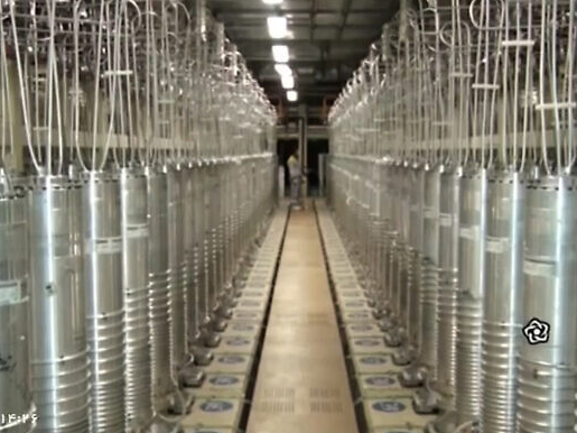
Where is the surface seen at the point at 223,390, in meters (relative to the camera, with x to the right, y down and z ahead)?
(-0.41, 1.09, 5.09)

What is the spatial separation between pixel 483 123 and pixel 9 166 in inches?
85.4

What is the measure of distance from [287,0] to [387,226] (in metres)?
4.25

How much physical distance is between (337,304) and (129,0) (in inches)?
203

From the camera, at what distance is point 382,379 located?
5.24 m

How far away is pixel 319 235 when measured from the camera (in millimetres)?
14954

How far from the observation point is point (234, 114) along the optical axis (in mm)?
9299

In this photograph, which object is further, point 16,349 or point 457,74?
point 457,74

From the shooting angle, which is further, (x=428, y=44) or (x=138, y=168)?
(x=428, y=44)

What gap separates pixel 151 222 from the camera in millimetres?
4132

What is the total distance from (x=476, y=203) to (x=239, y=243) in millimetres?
5808

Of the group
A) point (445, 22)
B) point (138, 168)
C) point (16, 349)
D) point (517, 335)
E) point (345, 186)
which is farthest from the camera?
point (345, 186)

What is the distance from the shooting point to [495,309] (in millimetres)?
3133

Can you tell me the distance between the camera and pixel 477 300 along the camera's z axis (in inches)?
146

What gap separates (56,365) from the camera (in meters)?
2.77

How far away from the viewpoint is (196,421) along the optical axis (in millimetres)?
4523

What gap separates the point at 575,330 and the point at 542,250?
28 cm

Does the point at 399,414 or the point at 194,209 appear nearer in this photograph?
the point at 399,414

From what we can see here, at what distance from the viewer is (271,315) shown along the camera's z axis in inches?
316

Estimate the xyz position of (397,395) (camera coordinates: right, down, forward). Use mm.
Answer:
(652, 1072, 4882)

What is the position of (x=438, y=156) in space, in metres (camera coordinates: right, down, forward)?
(0.97, -0.39, 5.24)

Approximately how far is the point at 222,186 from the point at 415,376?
2.97 meters

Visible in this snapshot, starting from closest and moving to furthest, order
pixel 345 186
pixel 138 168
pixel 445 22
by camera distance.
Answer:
pixel 138 168 < pixel 445 22 < pixel 345 186
